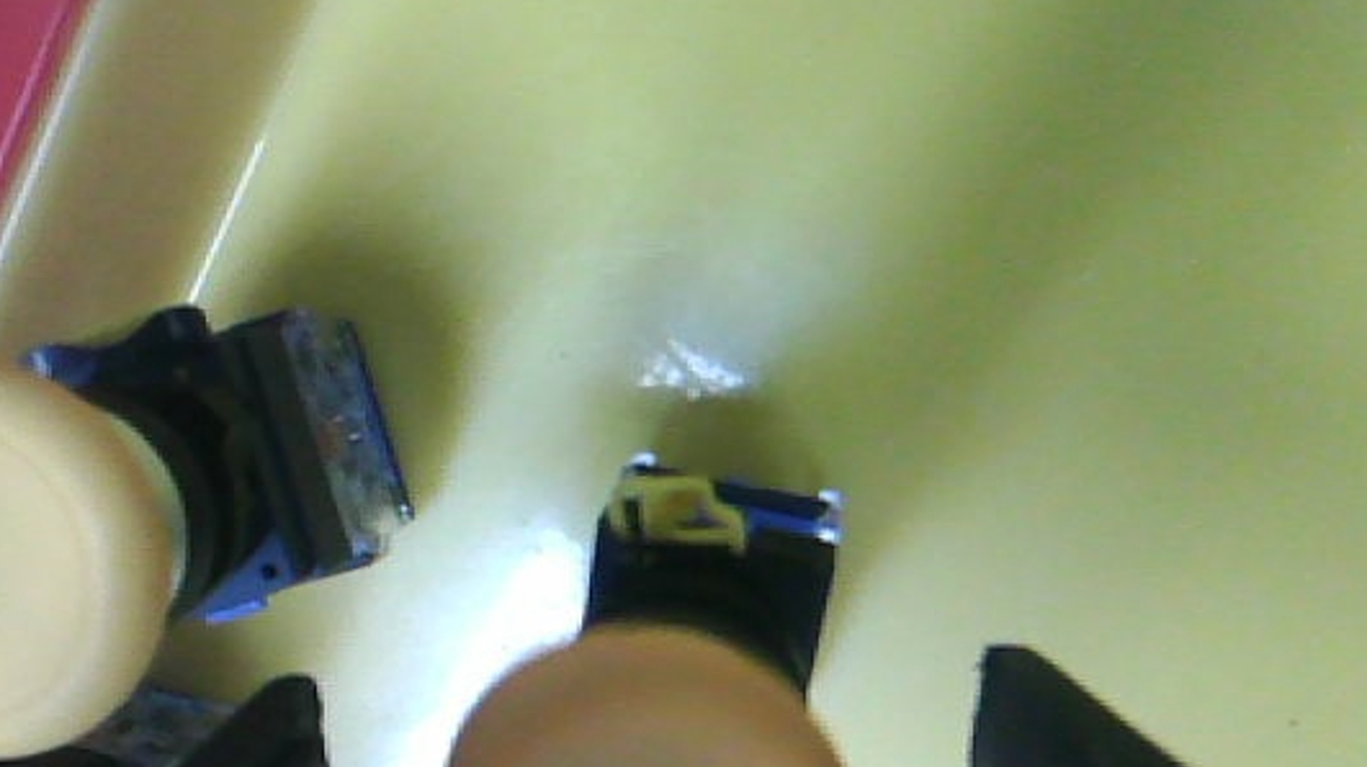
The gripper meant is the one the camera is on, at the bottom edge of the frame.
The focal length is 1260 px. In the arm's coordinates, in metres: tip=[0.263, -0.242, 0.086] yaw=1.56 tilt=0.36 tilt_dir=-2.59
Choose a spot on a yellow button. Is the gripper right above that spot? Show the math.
Yellow button: pixel (3, 523)
Going straight down, the gripper lands at: (664, 757)
Offset right in the picture ≈ -0.056 m
Offset up in the picture ≈ 0.025 m
Picture right, in the arm's axes = (cos(yaw), sin(yaw)) = (cos(1.56), sin(1.56)) = (0.011, 1.000)
Picture up, in the arm's axes = (-sin(yaw), cos(yaw)) = (-1.000, 0.011)
Move = offset right × picture right + offset up × picture up = -0.056 × (0.011, 1.000) + 0.025 × (-1.000, 0.011) = (-0.026, -0.056) m
Goal = tip + move = (0.263, -0.242) + (-0.026, -0.056) = (0.237, -0.298) m
Distance to move = √((-0.026)² + (-0.056)²) = 0.062 m
Lined up (within 0.02 m)? 0.062 ≥ 0.02, so no
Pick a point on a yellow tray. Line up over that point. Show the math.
Yellow tray: pixel (997, 186)
Going straight down, the gripper lands at: (664, 757)
Offset right in the picture ≈ 0.036 m
Offset up in the picture ≈ 0.059 m
Picture right, in the arm's axes = (cos(yaw), sin(yaw)) = (cos(1.56), sin(1.56)) = (0.011, 1.000)
Picture up, in the arm's axes = (-sin(yaw), cos(yaw)) = (-1.000, 0.011)
Move = offset right × picture right + offset up × picture up = 0.036 × (0.011, 1.000) + 0.059 × (-1.000, 0.011) = (-0.059, 0.037) m
Goal = tip + move = (0.263, -0.242) + (-0.059, 0.037) = (0.204, -0.205) m
Distance to move = √((-0.059)² + 0.037²) = 0.070 m
Lined up before moving (within 0.02 m)? 0.070 ≥ 0.02, so no
